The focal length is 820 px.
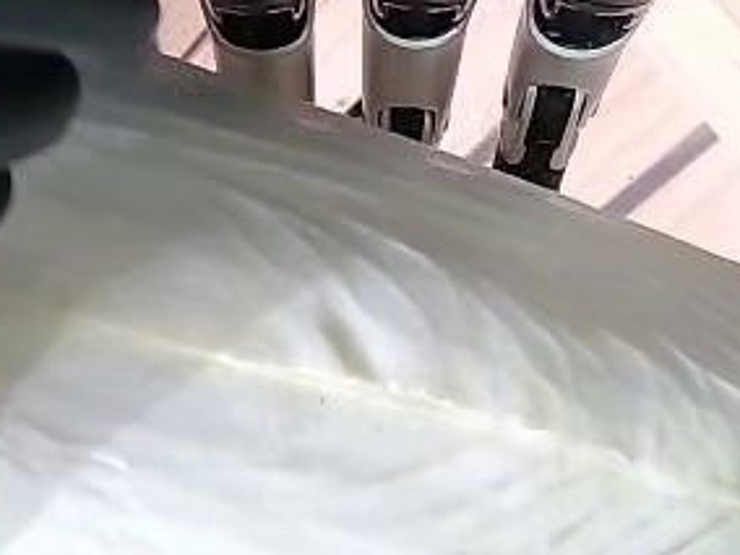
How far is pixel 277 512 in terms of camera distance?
0.294ft

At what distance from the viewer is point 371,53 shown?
14.9cm

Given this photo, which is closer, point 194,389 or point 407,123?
point 194,389

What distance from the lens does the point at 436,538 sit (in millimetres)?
96

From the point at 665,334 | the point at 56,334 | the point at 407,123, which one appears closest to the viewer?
the point at 56,334

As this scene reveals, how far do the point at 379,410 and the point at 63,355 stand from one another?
0.033 m

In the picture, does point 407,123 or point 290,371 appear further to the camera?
point 407,123

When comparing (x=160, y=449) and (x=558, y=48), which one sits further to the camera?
(x=558, y=48)

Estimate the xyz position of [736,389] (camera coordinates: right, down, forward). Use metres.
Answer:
(0.051, 0.016, 0.117)

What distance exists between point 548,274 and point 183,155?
4.8 centimetres

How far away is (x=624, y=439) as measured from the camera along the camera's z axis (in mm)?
103

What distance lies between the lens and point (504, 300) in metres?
0.103

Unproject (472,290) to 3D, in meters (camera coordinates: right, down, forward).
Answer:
(0.012, 0.002, 0.102)

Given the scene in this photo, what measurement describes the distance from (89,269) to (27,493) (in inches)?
0.96

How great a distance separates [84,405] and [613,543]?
68 millimetres

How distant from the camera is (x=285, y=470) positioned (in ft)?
0.292

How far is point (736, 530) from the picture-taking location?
11.0cm

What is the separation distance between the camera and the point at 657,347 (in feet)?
0.371

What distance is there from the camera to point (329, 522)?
3.60 inches

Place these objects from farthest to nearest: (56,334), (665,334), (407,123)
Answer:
(407,123), (665,334), (56,334)

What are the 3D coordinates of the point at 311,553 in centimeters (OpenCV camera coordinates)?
(-0.7, 3.2, 9.2)

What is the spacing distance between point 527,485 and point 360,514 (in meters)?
0.021
